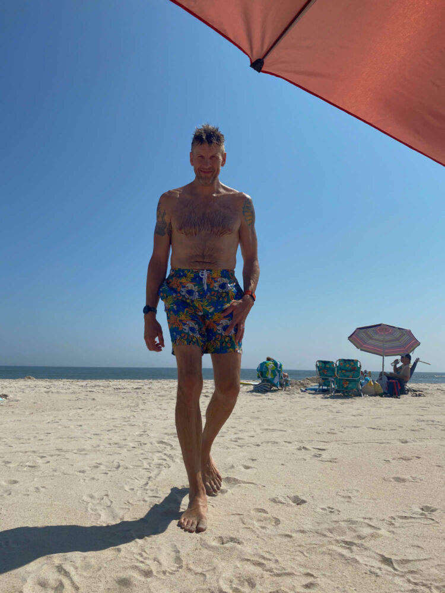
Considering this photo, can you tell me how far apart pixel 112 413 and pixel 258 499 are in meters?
4.56

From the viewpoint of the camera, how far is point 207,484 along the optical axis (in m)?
2.56

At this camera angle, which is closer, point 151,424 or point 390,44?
point 390,44

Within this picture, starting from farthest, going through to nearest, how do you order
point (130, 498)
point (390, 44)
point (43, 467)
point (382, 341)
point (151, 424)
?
point (382, 341) → point (151, 424) → point (43, 467) → point (130, 498) → point (390, 44)

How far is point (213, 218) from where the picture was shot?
2.63 meters

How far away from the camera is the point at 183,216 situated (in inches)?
105

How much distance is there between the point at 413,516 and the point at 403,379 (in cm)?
1053

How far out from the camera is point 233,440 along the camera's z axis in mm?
4027

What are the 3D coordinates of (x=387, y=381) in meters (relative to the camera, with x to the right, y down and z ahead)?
(4.94, 2.55, 11.57)

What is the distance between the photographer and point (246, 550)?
1714 millimetres

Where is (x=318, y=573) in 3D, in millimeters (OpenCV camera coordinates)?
(379, 1094, 1525)

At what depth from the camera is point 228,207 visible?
272cm

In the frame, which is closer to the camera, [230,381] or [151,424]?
[230,381]

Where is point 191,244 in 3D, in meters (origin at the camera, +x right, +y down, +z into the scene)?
(-0.21, -0.35, 2.62)

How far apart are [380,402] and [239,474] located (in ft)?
23.1

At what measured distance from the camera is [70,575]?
1509 millimetres

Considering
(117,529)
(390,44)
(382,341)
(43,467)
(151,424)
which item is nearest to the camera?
(390,44)

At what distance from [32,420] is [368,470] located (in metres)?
4.71

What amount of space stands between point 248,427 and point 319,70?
13.7 feet

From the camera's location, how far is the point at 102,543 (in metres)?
1.79

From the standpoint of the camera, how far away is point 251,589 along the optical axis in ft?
4.63

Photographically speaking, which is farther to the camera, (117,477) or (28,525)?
(117,477)

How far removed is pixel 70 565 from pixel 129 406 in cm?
611
